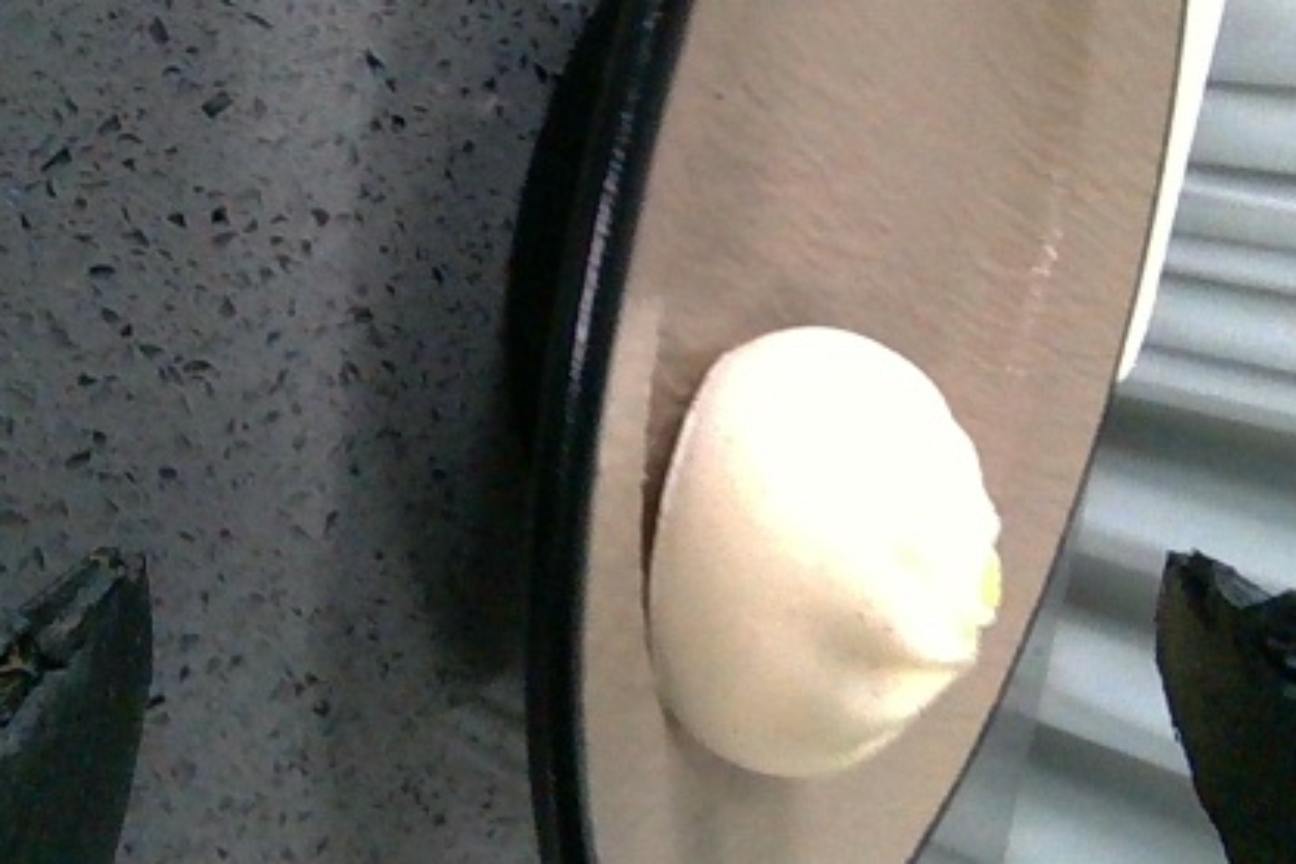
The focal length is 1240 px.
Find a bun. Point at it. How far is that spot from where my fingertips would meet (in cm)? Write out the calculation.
Where the fingertips would meet: pixel (626, 591), depth ≈ 10.0 cm
Bun: pixel (828, 548), depth ≈ 14.0 cm
Forward = object depth - fingertip depth = 14.0 - 10.0 = 4.0 cm
Right of the fingertips ≈ 2.6 cm
Down from the fingertips ≈ 0.4 cm
Straight-line distance = √(forward² + right² + down²) = √(4.0² + 2.6² + 0.4²) = 4.8 cm
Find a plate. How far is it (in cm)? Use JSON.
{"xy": [902, 23], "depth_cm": 20.5}
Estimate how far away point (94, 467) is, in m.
0.12
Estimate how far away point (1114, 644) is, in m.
0.63
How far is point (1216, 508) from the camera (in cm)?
59.1
